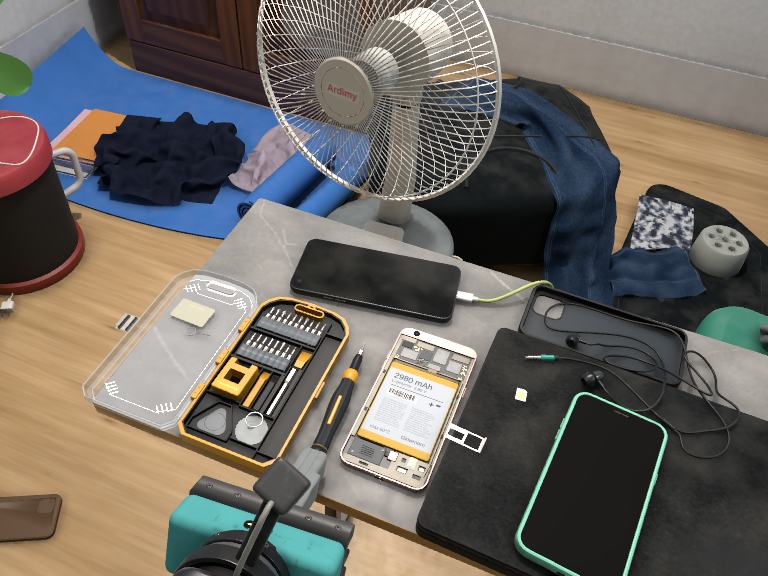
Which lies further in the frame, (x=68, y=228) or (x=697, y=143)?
(x=697, y=143)

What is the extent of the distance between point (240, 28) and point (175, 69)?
0.985ft

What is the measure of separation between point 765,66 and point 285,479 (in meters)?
2.00

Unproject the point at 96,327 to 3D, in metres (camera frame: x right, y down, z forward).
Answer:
(-0.591, 0.081, 1.433)

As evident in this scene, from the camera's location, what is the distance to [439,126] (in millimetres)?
1536

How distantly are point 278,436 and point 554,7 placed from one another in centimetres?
180.6

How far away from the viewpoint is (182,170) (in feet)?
5.78

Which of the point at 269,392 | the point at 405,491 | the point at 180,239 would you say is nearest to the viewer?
the point at 405,491

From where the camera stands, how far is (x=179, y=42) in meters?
1.96

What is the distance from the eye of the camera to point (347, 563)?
1131 millimetres

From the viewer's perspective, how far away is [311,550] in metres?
0.43

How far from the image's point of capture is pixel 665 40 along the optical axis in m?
1.96

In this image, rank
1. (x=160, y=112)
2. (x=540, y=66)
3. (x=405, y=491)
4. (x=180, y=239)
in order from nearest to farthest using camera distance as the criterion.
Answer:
(x=405, y=491) < (x=180, y=239) < (x=160, y=112) < (x=540, y=66)

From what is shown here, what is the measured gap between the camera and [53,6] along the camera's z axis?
196.5 centimetres

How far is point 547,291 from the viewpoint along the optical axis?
2.315 ft

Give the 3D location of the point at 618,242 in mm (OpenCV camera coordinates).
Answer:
(567, -110, 1687)

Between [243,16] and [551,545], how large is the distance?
5.480 feet

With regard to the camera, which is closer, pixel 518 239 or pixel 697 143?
pixel 518 239

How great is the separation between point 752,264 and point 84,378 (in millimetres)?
1477

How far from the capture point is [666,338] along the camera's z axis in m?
0.67

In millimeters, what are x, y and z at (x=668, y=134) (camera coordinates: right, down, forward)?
(821, -443, 2011)

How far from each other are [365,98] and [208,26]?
1173 mm

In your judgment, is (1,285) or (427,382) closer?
(427,382)
